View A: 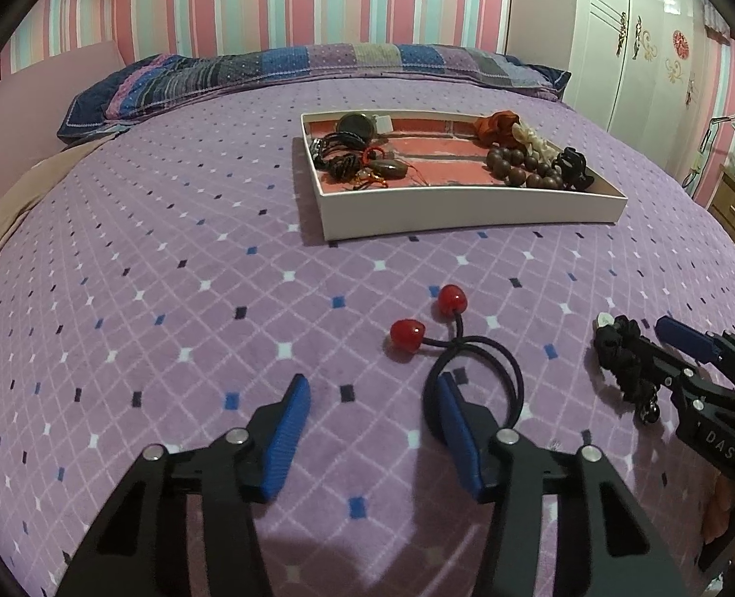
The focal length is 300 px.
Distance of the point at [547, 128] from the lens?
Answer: 50.7 centimeters
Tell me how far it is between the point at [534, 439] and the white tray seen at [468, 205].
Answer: 15.4 centimeters
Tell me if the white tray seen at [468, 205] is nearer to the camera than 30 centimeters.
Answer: yes
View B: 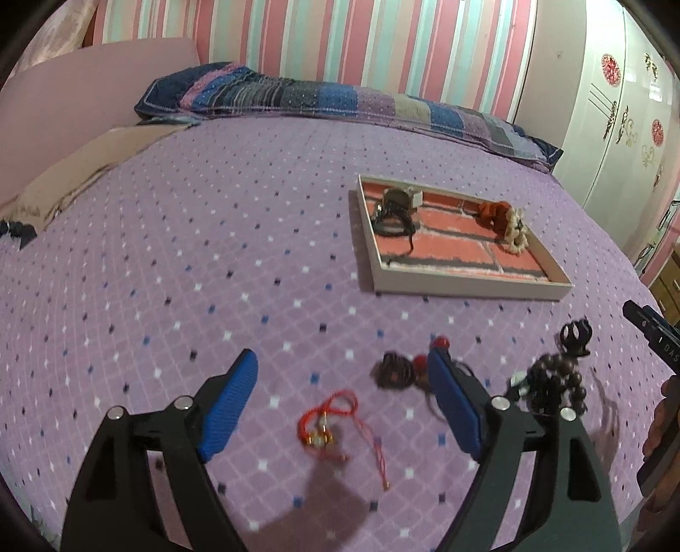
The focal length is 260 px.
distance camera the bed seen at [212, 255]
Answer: 28.5 centimeters
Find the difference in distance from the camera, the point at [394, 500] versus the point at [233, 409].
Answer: 5.0 centimeters
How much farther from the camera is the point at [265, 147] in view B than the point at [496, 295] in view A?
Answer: 43.6 centimeters
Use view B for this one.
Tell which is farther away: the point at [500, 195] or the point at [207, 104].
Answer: the point at [207, 104]
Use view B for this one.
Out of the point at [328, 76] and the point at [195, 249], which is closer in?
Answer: the point at [195, 249]
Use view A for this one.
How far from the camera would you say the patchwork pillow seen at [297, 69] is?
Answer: 78.0 centimeters
